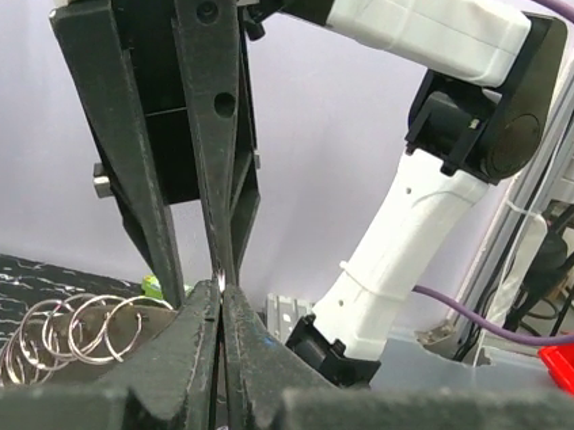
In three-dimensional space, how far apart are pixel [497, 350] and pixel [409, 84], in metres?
0.455
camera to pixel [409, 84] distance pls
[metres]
0.712
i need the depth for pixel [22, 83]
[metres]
0.676
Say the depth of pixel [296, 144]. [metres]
0.740
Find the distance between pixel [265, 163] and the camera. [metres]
0.750
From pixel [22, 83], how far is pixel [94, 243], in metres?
0.248
